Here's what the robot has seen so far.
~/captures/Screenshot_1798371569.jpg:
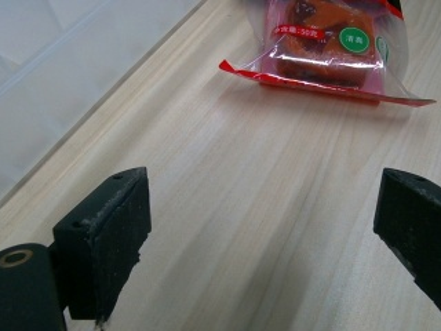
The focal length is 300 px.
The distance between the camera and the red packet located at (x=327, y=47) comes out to 16.5 cm.
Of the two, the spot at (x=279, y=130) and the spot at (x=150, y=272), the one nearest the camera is the spot at (x=150, y=272).
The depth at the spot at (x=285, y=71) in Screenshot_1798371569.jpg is 16.7 cm.
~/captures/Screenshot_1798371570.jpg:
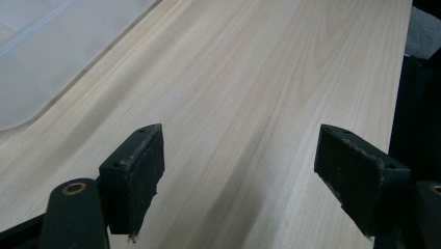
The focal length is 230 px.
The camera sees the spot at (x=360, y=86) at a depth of 18.0 cm.
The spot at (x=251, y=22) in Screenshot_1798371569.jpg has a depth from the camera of 19.9 cm.
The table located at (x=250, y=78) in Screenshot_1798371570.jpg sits 16.5 cm from the camera.
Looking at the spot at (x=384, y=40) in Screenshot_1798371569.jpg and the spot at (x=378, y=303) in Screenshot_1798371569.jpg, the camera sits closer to the spot at (x=378, y=303) in Screenshot_1798371569.jpg.
